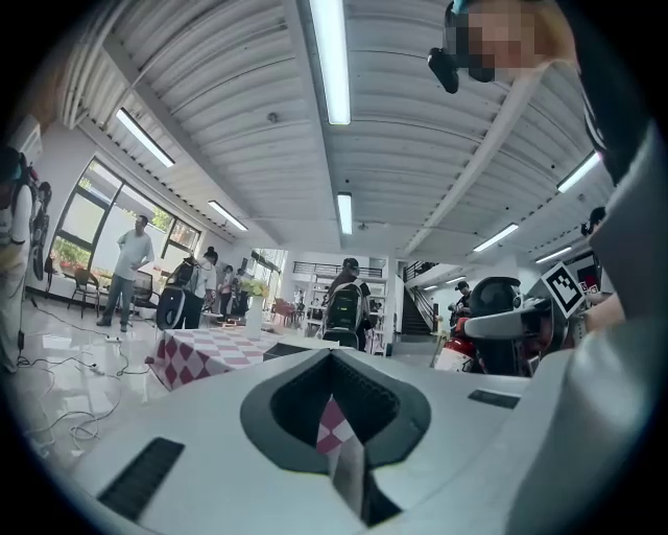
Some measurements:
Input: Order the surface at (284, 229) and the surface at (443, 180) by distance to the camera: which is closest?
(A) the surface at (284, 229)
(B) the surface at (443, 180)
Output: (B)
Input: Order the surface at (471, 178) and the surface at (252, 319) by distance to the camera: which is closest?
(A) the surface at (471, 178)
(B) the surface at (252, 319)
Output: (B)
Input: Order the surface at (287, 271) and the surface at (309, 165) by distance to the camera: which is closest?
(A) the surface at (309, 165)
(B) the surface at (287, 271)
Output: (A)
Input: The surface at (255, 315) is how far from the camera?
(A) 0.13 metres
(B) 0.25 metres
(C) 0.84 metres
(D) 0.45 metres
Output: (C)
